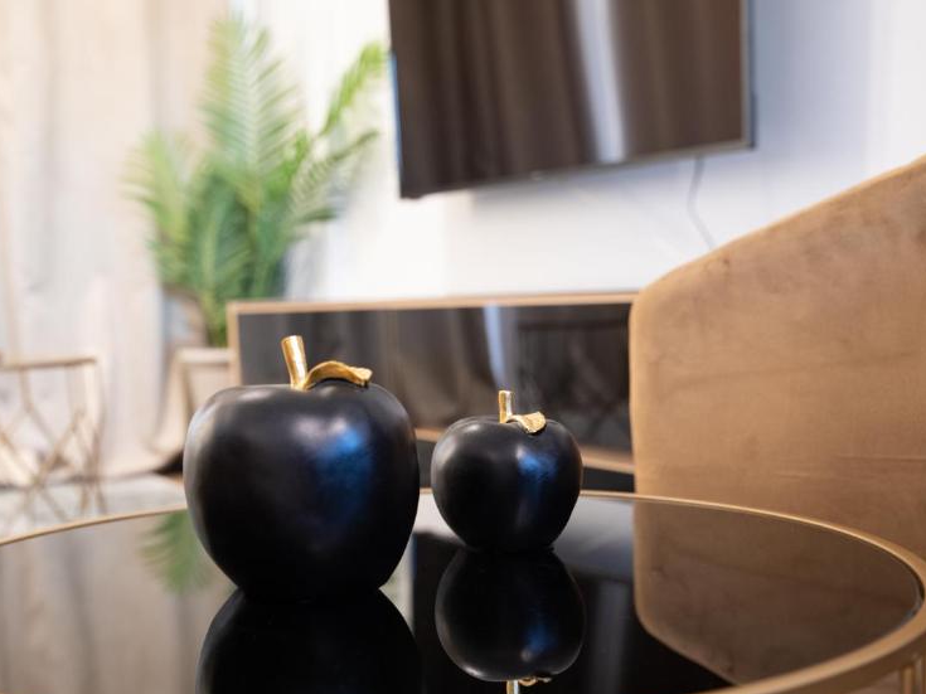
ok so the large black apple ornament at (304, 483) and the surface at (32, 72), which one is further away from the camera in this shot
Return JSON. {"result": "surface at (32, 72)"}
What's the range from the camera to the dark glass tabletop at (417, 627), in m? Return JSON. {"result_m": 1.29}
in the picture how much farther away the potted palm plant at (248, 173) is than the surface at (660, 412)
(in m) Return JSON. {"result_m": 2.28}
